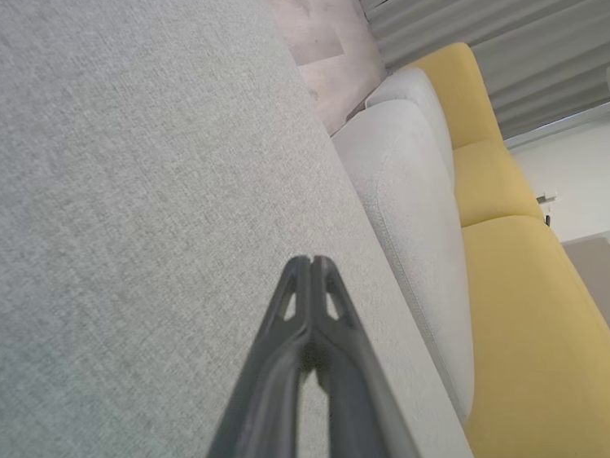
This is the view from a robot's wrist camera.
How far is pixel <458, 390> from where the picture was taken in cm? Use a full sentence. Judging by eye, pixel <458, 390> is 75.0 cm from the camera.
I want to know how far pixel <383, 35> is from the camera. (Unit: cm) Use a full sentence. Measured from the camera, pixel <383, 35> is 335.8 cm away.
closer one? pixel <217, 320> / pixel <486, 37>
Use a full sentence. Looking at pixel <217, 320> and pixel <486, 37>, what sits nearer the lens is pixel <217, 320>.
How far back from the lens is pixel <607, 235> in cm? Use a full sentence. The range from the camera to pixel <607, 235> is 173.0 cm.
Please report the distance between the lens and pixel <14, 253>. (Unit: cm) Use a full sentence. The distance between the lens and pixel <14, 253> is 11.3 cm.
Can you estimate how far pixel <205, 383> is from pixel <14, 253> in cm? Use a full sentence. distance from pixel <14, 253> to pixel <205, 383> is roughly 8.1 cm
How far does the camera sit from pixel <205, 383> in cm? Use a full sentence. The distance between the lens and pixel <205, 383> is 15.5 cm.
